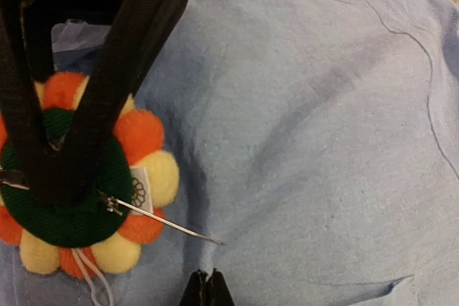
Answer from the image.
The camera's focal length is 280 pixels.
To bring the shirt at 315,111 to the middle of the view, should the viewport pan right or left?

Right

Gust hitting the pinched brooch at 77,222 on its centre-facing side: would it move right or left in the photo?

Left

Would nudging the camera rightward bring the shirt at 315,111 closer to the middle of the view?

Yes

